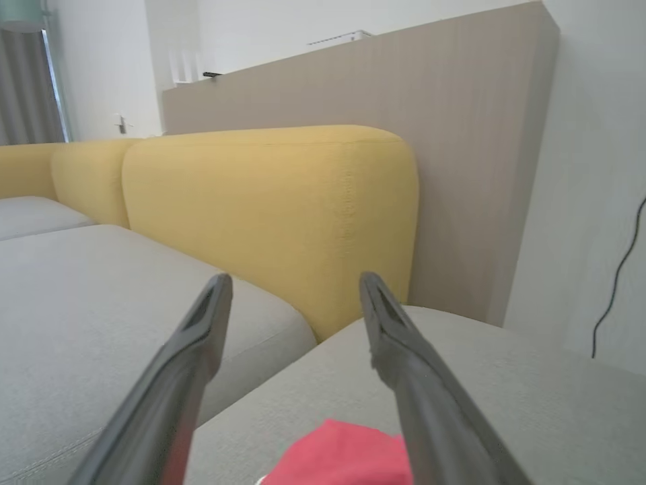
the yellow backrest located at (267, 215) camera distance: 72.5 centimetres
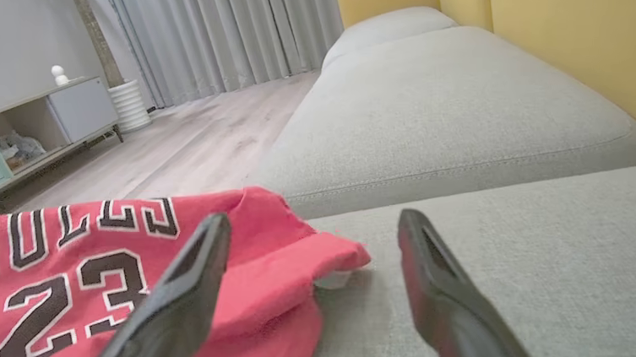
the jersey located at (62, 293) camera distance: 26.4 centimetres
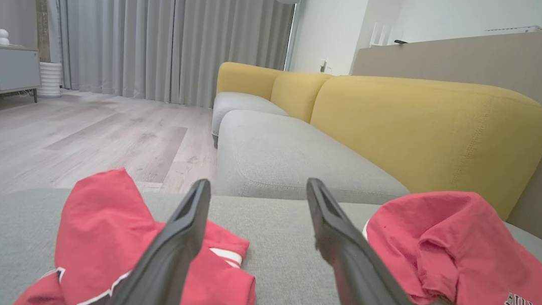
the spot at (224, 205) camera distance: 39.0 centimetres
